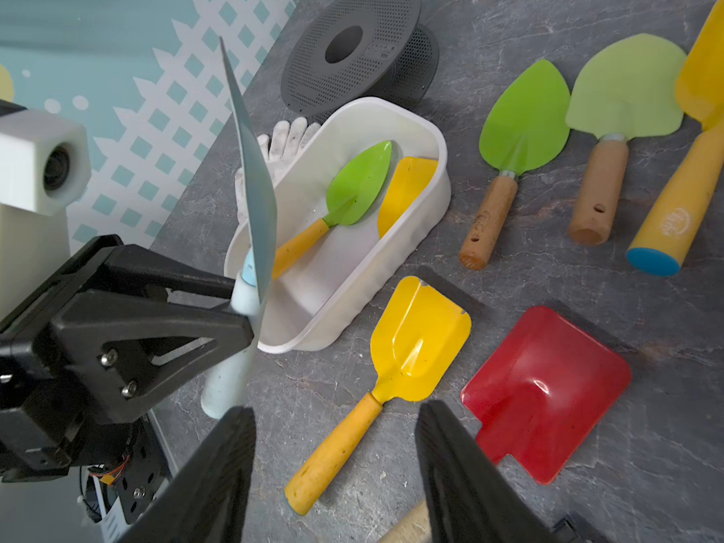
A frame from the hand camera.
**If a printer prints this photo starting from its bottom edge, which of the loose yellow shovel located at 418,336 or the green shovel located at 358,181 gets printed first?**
the loose yellow shovel

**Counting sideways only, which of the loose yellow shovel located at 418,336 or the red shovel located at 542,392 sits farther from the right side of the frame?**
the loose yellow shovel

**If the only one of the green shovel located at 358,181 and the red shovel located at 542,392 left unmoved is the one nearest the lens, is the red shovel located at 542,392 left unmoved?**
yes

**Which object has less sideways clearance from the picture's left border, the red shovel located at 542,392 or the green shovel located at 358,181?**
the green shovel

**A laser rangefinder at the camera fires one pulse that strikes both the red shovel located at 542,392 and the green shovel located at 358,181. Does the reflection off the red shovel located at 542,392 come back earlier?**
yes

